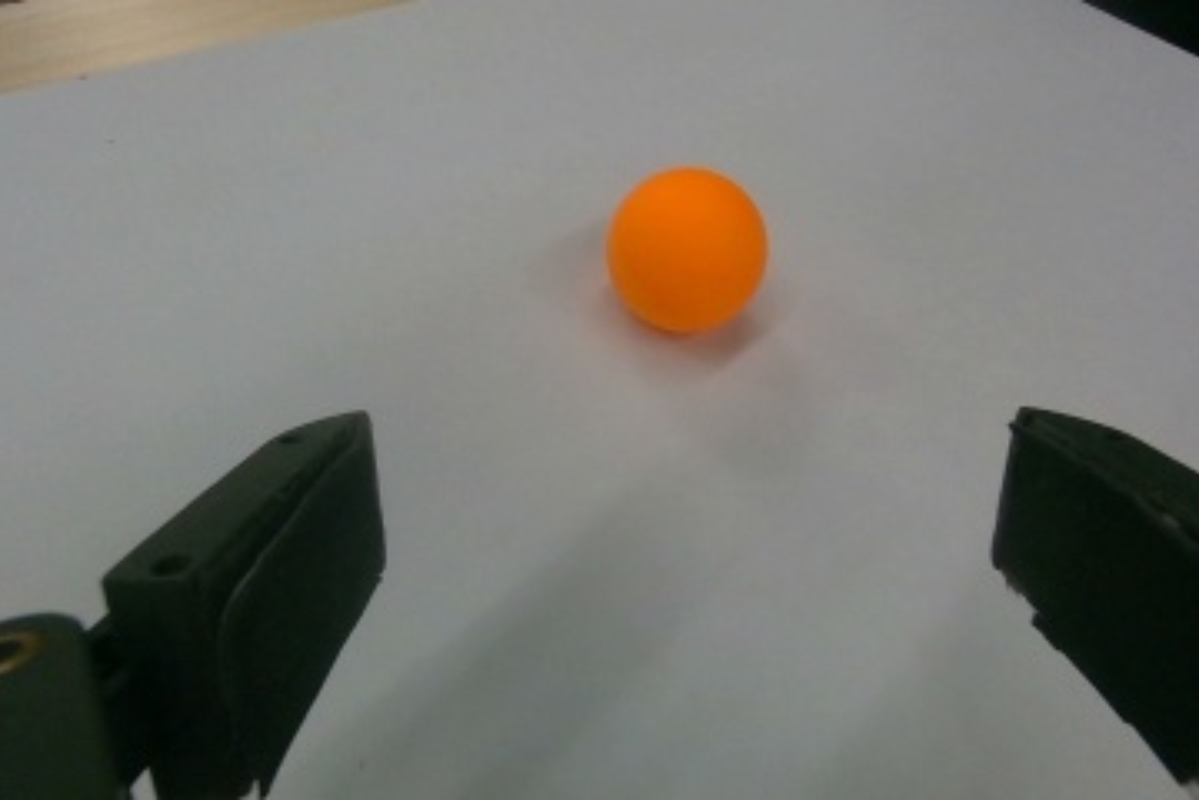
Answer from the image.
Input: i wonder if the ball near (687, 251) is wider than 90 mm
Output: no
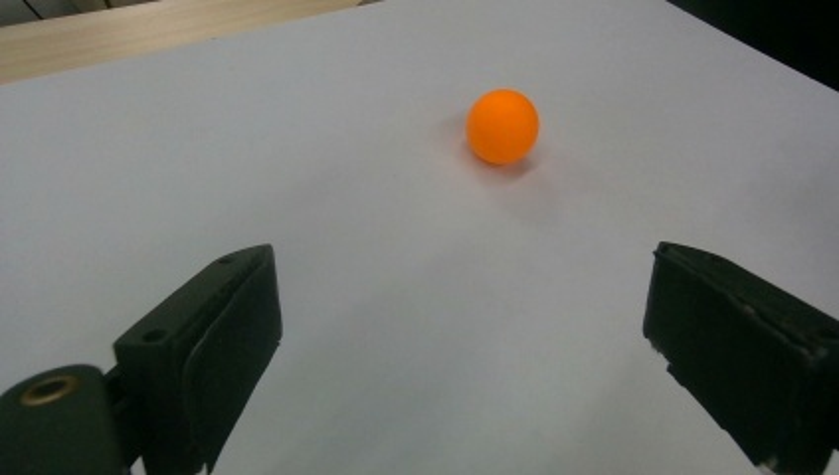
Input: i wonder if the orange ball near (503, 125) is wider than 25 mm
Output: yes
